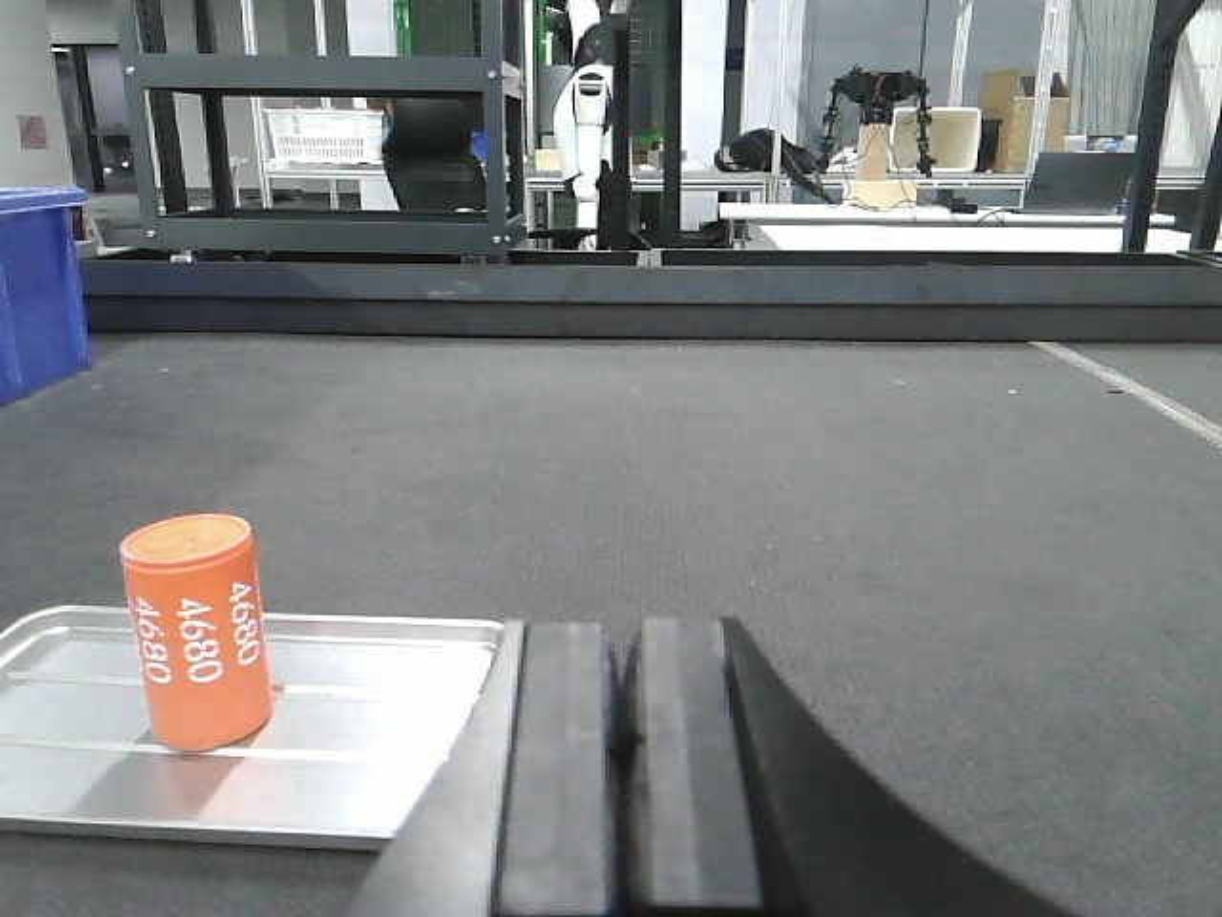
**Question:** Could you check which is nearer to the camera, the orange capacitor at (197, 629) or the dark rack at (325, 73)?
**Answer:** the orange capacitor

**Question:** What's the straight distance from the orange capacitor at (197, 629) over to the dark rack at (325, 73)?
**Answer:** about 57.4 in

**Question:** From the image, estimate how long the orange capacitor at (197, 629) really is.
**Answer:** about 3.6 in

